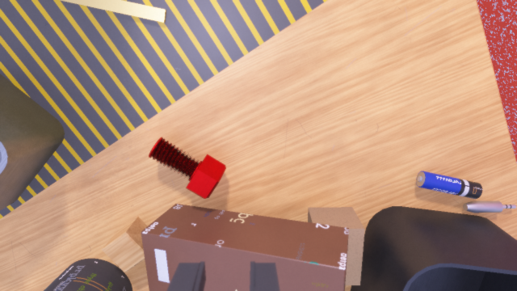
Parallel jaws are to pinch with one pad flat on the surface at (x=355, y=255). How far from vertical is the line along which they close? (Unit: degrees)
0°
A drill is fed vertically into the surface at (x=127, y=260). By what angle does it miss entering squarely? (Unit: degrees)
0°
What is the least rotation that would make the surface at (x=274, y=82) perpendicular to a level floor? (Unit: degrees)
90°
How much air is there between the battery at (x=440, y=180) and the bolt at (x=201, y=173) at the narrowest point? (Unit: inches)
6.4 in
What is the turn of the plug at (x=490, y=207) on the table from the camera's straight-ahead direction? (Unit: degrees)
85°
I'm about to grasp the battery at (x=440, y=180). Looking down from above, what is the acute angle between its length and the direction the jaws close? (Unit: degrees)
12°
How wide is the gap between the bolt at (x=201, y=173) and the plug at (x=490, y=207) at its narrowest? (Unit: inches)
8.3 in
